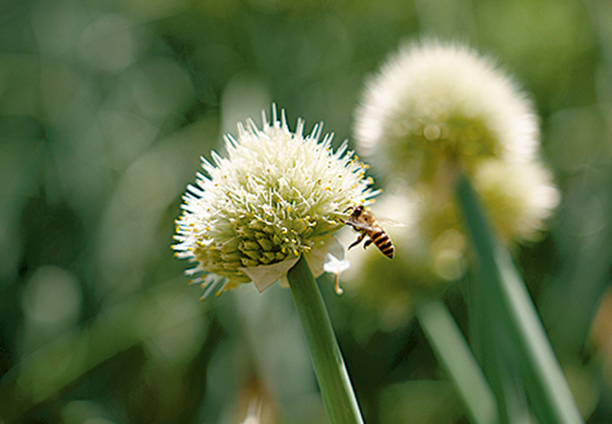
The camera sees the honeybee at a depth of 15.6 cm.
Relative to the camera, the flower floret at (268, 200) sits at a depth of 14.0 cm.
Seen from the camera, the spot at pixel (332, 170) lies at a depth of 14.7 cm.
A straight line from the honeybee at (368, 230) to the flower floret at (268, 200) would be 2.5 cm long.
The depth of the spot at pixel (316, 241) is 14.4 cm.
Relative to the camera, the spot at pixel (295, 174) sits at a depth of 14.4 cm.
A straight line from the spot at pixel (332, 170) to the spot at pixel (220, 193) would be 2.1 cm long.
